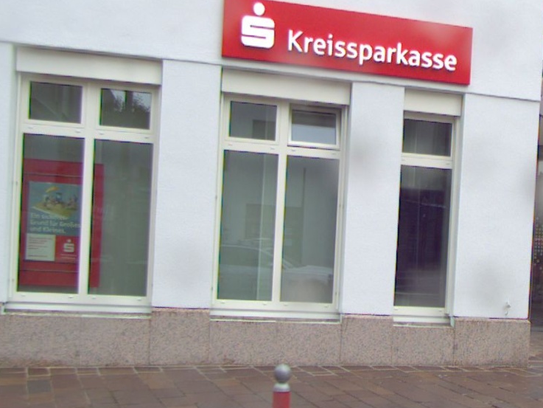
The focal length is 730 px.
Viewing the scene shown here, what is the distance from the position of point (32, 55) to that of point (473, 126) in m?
4.92

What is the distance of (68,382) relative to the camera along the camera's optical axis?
7.92 meters

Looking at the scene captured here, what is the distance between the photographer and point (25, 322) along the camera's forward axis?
26.2 ft

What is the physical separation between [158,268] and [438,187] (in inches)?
135

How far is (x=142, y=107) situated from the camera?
847cm

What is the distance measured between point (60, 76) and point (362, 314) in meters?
4.22

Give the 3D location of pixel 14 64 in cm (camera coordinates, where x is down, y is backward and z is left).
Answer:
(-140, -836, 268)

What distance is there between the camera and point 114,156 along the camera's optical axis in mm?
8715

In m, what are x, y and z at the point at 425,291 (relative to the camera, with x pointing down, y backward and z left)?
(1.05, -8.88, -1.93)

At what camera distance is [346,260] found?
27.4ft

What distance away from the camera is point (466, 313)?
8445 millimetres

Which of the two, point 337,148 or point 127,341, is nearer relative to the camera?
point 127,341

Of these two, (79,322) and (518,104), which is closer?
(79,322)

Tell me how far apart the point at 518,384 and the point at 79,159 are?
5.63 meters

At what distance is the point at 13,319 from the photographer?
7.97m

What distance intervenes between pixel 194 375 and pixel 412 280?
2.77 meters

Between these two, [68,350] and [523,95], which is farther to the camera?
[523,95]

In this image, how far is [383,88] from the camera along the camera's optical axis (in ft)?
27.9

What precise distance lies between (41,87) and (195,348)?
3.26 meters

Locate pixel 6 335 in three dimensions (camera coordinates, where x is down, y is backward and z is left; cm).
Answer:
(133, -798, 272)

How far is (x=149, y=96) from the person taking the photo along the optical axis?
843 cm
